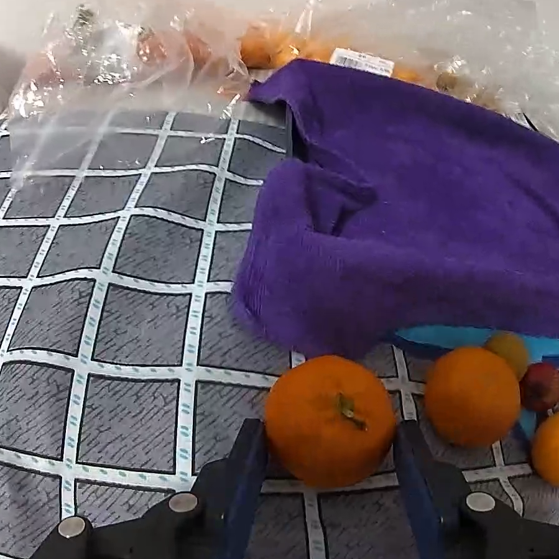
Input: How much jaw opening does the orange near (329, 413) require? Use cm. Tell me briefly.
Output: Maybe 3.8 centimetres.
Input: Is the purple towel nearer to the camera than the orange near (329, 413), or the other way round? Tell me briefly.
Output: the orange
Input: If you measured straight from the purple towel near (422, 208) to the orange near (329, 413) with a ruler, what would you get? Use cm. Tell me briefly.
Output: The distance is about 15.6 centimetres.
